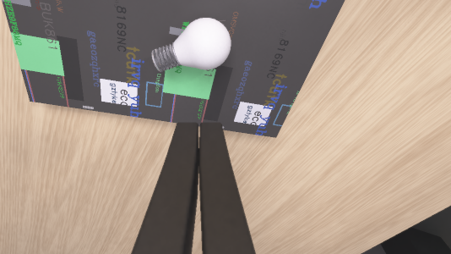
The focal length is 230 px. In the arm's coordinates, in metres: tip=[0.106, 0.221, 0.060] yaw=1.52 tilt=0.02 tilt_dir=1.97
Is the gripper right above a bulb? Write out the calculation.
Bulb: at (196, 46)
Going straight down, the gripper lands at: (200, 66)
Gap right in the image ≈ -0.002 m
Gap up in the image ≈ 0.024 m
Image right, in the arm's axes = (cos(yaw), sin(yaw)) = (cos(1.52), sin(1.52)) = (0.051, 0.999)
Image up, in the arm's axes = (-sin(yaw), cos(yaw)) = (-0.999, 0.051)
Move = gap right × image right + gap up × image up = -0.002 × (0.051, 0.999) + 0.024 × (-0.999, 0.051) = (-0.024, -0.001) m
Target = tip + move = (0.106, 0.221) + (-0.024, -0.001) = (0.082, 0.220) m
Length of the move = √((-0.024)² + (-0.001)²) = 0.024 m
Lined up (within 0.02 m)? 0.024 ≥ 0.02, so no
